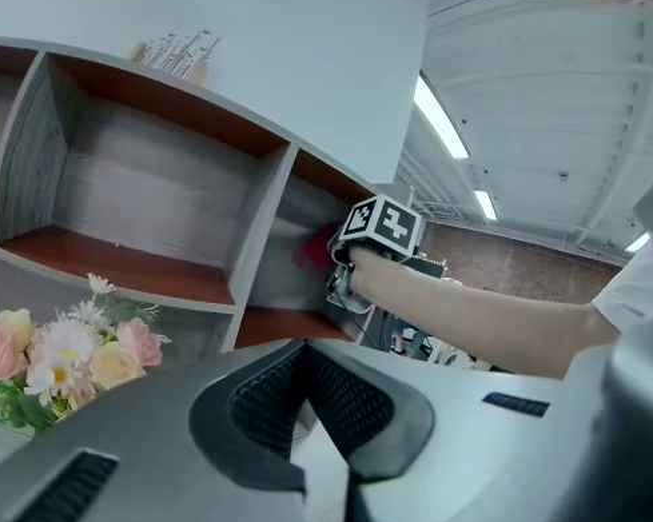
- the cloth @ (315, 247) z distance from camera (cm): 41.6
- farther from viewpoint the spot at pixel (329, 311) vs the spot at pixel (164, 227): spot at pixel (329, 311)
- further back: the spot at pixel (208, 151) or the spot at pixel (403, 327): spot at pixel (403, 327)
- 3D distance between the spot at pixel (440, 239) and the cloth @ (315, 247) (cm): 586.9
- line length the spot at pixel (403, 327) to the spot at pixel (208, 151) (cm): 316.8
- camera range to the spot at pixel (190, 255) (cm): 28.9
- farther from lens, the spot at pixel (482, 156) or the spot at pixel (440, 239): spot at pixel (440, 239)
